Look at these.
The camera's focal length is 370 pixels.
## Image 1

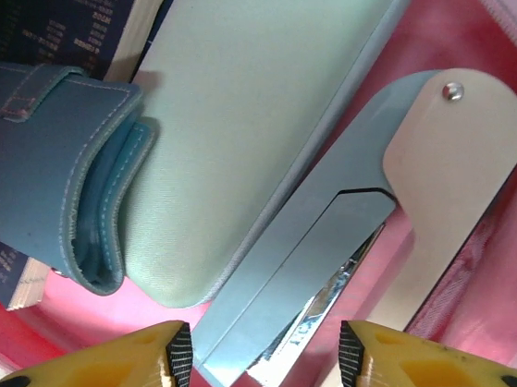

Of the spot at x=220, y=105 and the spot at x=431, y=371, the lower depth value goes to the spot at x=431, y=371.
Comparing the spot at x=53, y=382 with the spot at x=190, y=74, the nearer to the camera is the spot at x=53, y=382.
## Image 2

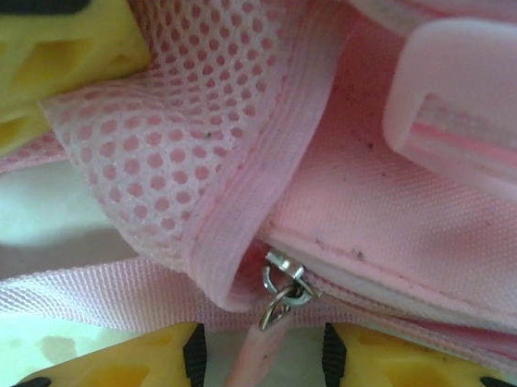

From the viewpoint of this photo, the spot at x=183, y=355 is 7.4 centimetres away.
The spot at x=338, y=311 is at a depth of 9.1 centimetres.
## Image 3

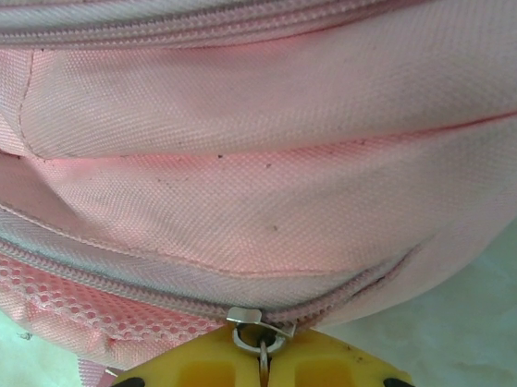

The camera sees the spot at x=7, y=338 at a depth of 16.7 centimetres.
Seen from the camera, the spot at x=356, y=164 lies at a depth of 8.3 centimetres.
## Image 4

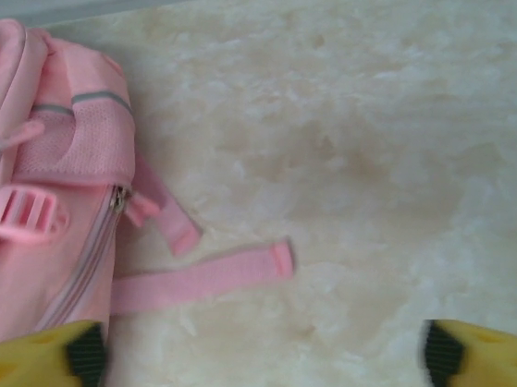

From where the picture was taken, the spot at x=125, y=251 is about 29.9 centimetres away.
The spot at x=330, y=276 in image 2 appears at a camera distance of 6.4 centimetres.
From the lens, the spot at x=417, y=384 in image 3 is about 14.0 centimetres away.
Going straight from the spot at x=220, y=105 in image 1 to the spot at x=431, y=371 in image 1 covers 10.0 centimetres.
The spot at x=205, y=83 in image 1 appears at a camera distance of 13.1 centimetres.
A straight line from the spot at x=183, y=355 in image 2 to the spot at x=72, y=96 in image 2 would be 5.3 centimetres long.
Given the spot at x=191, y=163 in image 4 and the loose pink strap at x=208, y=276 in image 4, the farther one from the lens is the spot at x=191, y=163 in image 4.
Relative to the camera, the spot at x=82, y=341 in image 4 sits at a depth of 8.6 centimetres.
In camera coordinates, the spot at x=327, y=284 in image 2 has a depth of 6.7 centimetres.
